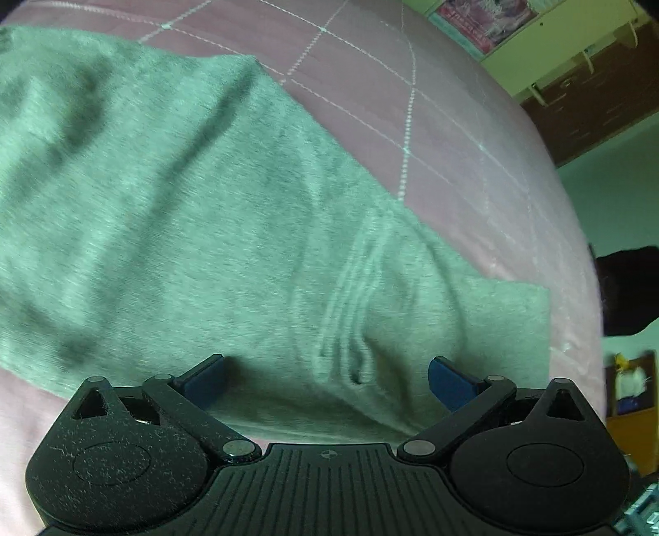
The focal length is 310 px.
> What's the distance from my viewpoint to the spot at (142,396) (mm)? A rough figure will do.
83
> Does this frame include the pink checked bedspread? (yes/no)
Yes
